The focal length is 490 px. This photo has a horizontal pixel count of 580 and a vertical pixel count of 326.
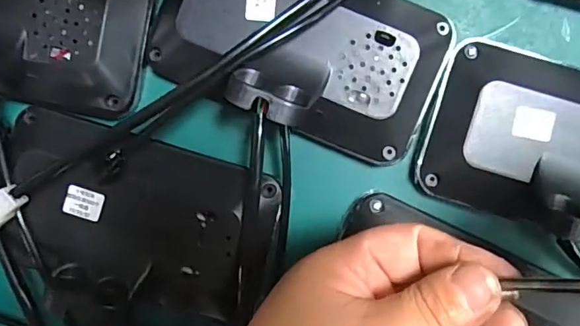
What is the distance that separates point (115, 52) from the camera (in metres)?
0.273

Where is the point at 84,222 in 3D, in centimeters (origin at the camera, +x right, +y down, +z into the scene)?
(-11.0, 3.2, 27.2)

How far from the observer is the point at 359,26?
257 mm

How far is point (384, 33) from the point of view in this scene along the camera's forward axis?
0.840 feet

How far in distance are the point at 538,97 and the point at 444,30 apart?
62 mm

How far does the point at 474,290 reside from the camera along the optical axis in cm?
17.1

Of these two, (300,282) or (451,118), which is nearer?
(300,282)

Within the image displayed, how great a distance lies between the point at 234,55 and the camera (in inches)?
9.79

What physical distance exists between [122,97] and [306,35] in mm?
109

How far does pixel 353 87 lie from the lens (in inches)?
10.15

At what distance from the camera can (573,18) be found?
0.897 feet

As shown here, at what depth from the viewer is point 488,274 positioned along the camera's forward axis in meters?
0.170

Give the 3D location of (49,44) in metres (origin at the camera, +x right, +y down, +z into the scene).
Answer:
(-0.129, -0.064, 0.271)

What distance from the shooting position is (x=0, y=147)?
0.277 m

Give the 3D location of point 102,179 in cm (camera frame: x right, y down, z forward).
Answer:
(-10.1, 0.9, 27.1)

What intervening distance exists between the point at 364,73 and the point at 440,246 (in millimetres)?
105

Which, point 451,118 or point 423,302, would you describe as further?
point 451,118

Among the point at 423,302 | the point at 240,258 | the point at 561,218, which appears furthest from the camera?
the point at 240,258

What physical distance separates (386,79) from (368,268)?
0.352ft

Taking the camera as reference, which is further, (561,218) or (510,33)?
(510,33)

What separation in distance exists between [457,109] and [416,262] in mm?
109

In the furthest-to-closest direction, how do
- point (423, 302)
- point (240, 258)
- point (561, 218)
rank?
point (240, 258) → point (561, 218) → point (423, 302)

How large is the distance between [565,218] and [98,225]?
0.240 m
